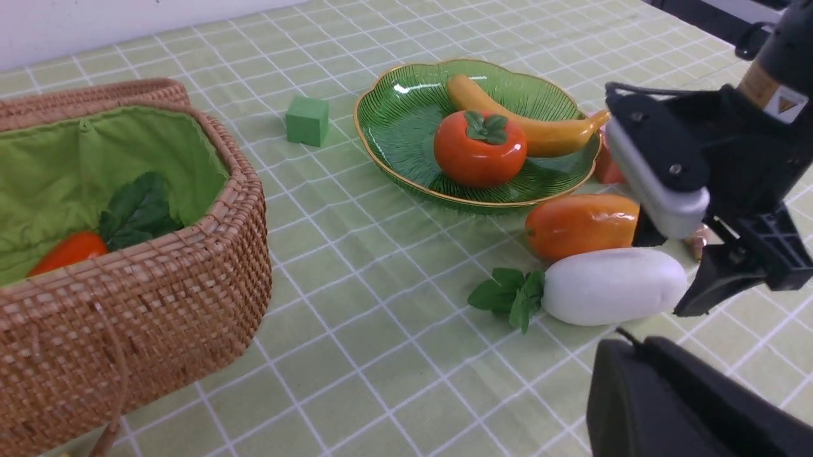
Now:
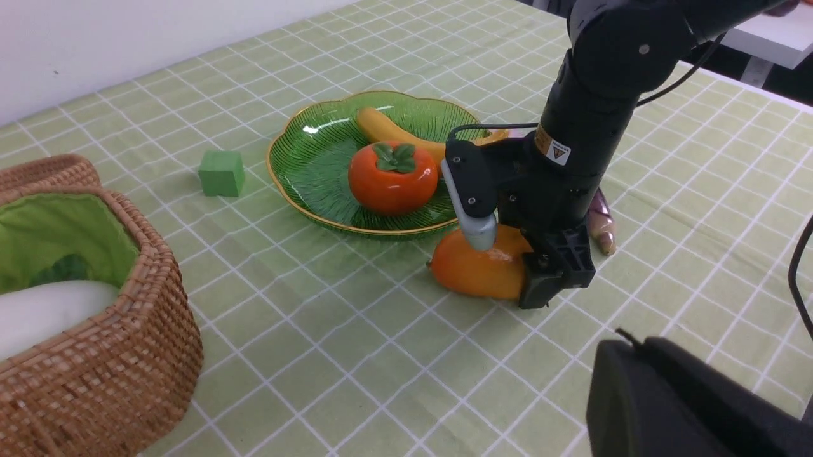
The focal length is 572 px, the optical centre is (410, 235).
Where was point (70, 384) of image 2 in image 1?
[146, 295]
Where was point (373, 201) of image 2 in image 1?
[457, 169]
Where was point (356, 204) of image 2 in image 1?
[437, 170]
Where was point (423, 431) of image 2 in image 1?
[484, 410]
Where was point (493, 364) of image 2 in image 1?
[564, 354]
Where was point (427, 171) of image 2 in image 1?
[517, 146]
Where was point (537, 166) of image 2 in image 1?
moved
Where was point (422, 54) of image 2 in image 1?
[519, 32]
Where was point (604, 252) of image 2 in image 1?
[696, 259]
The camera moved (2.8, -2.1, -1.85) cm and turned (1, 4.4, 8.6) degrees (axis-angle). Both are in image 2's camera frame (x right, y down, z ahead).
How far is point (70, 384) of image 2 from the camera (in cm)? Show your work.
Same point in image 1: (146, 295)
Lens distortion: small
Without the rotation = (146, 295) rotated by (-1, -4.4, -8.6) degrees = (103, 351)
Parallax in x = 103 - 70 = 33 px
Pixels from centre = 103 - 410 = -307 px
Depth = (focal length * move right - pixels from centre * move ahead) / parallax = (572 * 2.8 - (-307) * (-1.85)) / 33 = (1601.6 - 567.95) / 33 = 1033.65 / 33 = 31.3 cm
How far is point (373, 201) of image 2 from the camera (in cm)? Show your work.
Same point in image 1: (457, 169)
Lens distortion: small
Without the rotation = (457, 169) rotated by (-1, -4.4, -8.6) degrees = (403, 176)
Parallax in x = 403 - 373 = 30 px
Pixels from centre = 403 - 410 = -7 px
Depth = (focal length * move right - pixels from centre * move ahead) / parallax = (572 * 2.8 - (-7) * (-1.85)) / 30 = (1601.6 - 12.95) / 30 = 1588.65 / 30 = 53.0 cm
